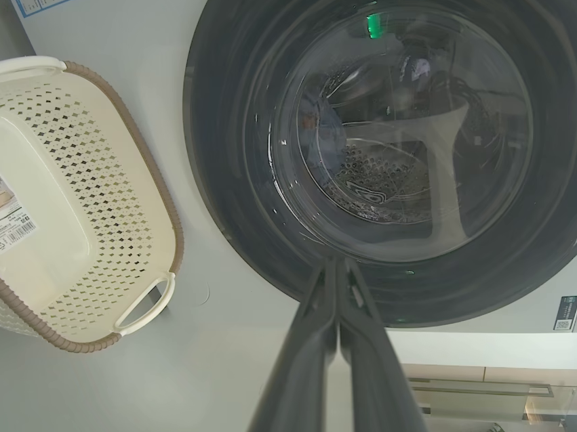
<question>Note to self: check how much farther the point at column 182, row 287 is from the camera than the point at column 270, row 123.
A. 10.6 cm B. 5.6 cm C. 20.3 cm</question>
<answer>C. 20.3 cm</answer>
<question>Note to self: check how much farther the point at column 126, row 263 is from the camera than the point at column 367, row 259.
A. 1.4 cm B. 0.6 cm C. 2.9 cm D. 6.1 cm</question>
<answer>D. 6.1 cm</answer>
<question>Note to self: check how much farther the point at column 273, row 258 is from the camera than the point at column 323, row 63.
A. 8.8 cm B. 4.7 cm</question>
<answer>A. 8.8 cm</answer>
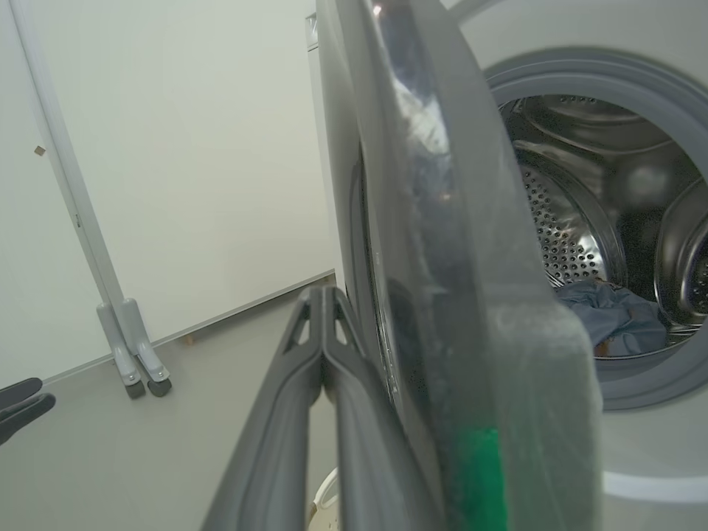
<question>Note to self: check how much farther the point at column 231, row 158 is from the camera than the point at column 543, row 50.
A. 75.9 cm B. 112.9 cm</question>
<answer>A. 75.9 cm</answer>
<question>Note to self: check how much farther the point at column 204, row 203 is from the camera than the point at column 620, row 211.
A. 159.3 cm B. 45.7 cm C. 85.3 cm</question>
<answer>B. 45.7 cm</answer>
